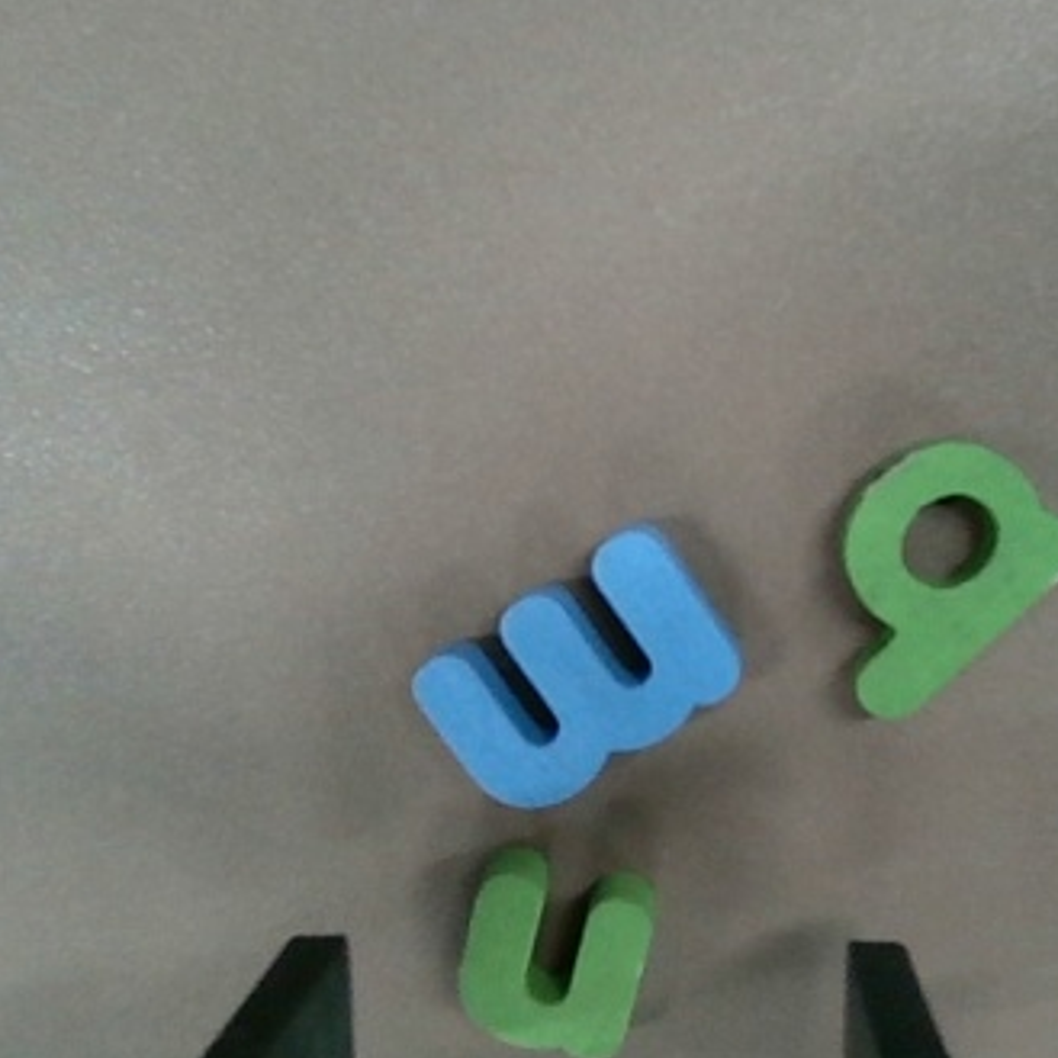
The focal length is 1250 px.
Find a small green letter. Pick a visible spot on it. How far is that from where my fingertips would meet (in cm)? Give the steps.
Where the fingertips would meet: pixel (594, 1041), depth: about 16.4 cm
Small green letter: pixel (937, 622), depth: about 14.8 cm
Forward = object depth - fingertip depth = 14.8 - 16.4 = -1.6 cm
Right of the fingertips: about 4.2 cm
Down from the fingertips: about -5.6 cm
Straight-line distance = sqrt(forward^2 + right^2 + down^2) = sqrt((-1.6)^2 + 4.2^2 + (-5.6)^2) = 7.2 cm
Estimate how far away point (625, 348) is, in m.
0.151
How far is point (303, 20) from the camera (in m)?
0.145
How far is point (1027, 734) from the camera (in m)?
0.159
